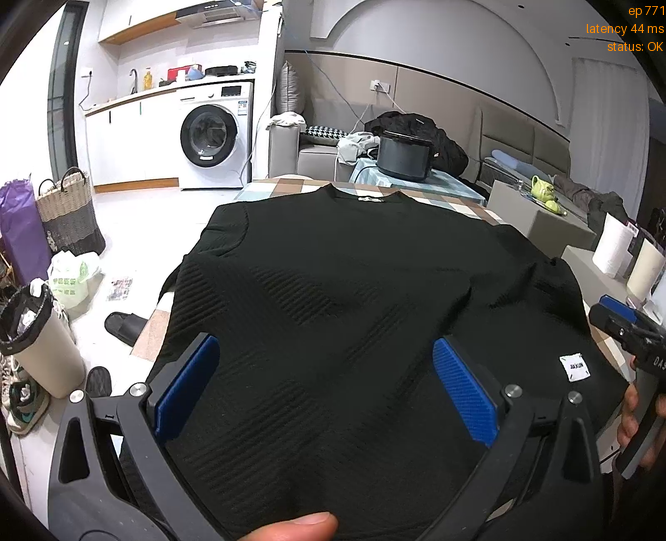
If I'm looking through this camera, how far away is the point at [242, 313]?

roughly 0.29 metres

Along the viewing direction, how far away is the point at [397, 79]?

roughly 2.30 metres

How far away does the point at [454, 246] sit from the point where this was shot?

roughly 0.50 metres

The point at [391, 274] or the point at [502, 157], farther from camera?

the point at [502, 157]

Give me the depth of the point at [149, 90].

roughly 1.87 metres

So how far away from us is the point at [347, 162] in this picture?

roughly 1.78 metres

